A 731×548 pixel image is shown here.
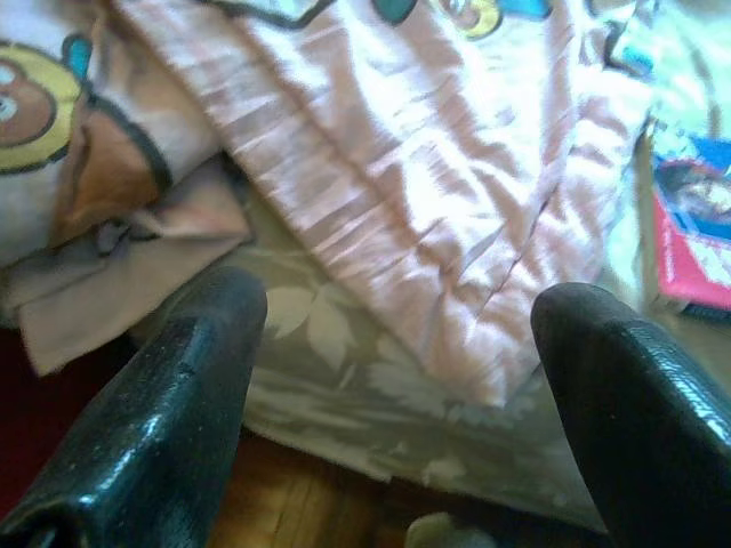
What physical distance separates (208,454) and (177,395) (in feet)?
0.047

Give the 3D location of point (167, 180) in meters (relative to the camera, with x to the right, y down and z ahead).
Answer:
(-0.115, -0.055, 0.268)

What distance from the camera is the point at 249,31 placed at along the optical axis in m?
0.275

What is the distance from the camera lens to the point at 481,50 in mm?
347

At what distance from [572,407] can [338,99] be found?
24.3 centimetres

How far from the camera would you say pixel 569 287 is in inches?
3.75

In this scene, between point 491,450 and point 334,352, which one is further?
point 491,450

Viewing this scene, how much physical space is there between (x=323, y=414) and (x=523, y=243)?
216 millimetres

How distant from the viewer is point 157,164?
0.262 meters

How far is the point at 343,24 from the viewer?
0.295m

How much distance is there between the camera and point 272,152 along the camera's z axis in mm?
275

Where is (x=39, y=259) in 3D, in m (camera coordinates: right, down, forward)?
(-0.195, -0.009, 0.275)

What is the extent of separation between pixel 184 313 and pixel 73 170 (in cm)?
22.3

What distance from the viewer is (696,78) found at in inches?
14.75

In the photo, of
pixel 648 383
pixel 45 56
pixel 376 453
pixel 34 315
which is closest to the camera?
pixel 648 383

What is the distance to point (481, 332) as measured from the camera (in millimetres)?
256

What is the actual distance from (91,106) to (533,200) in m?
0.263

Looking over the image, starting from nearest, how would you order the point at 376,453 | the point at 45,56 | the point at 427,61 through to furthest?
the point at 45,56
the point at 427,61
the point at 376,453

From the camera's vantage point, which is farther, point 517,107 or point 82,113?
point 517,107

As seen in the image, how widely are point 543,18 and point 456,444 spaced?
0.347 metres

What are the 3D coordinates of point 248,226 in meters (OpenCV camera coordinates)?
(-0.075, -0.031, 0.296)

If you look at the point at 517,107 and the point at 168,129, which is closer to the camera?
the point at 168,129

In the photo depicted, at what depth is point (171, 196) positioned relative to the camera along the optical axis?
278 mm
